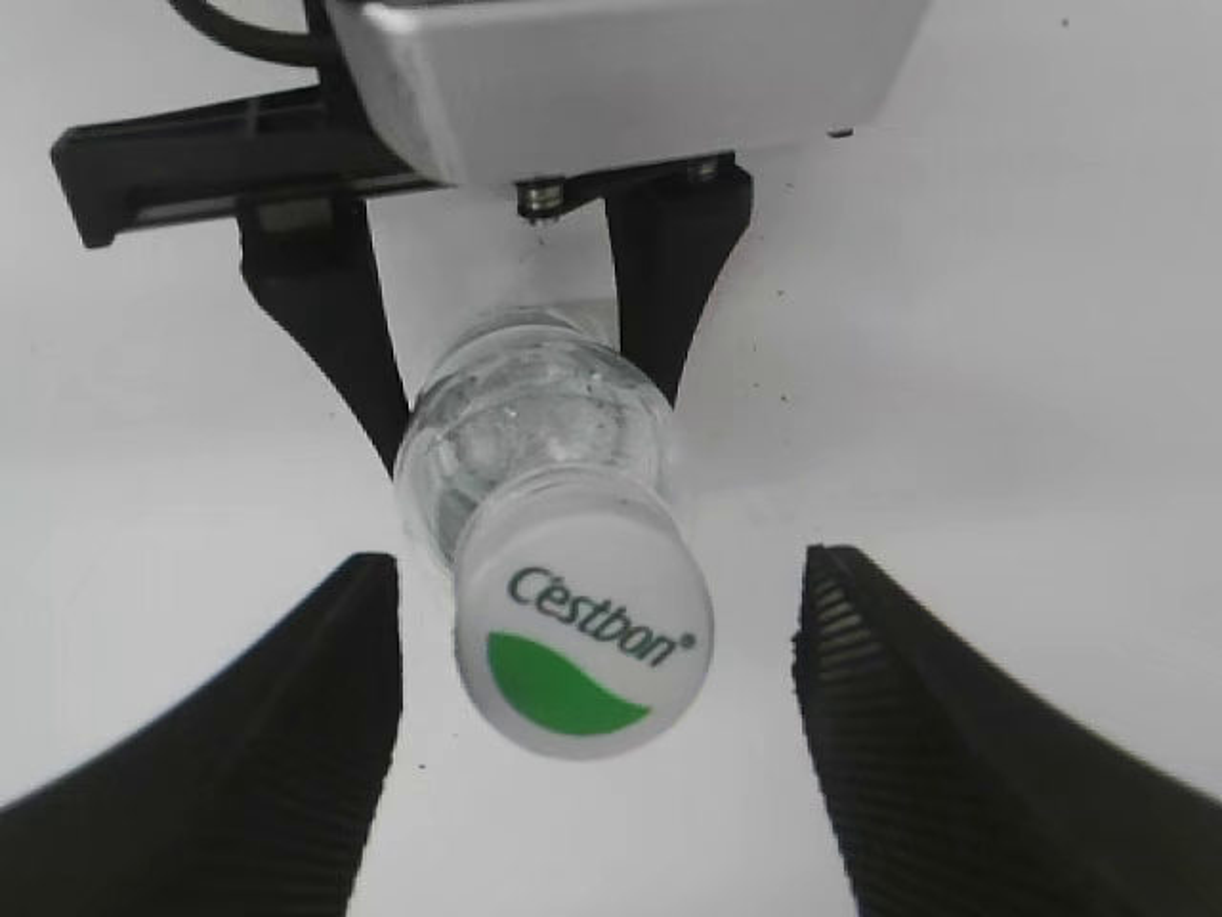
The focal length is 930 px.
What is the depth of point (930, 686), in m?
0.085
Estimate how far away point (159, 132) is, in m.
0.176
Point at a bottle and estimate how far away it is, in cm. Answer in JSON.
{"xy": [579, 572], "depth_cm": 11.0}
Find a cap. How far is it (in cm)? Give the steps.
Location: (583, 631)
Edges: (584, 469), (584, 757)
Size in pixels = 757 - 469 = 288 px
Actual size ≈ 3.5 cm
Distance from the camera = focal length × actual size / size in pixels = 930 × 3.5 / 288 = 11.3 cm
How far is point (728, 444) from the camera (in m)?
0.293
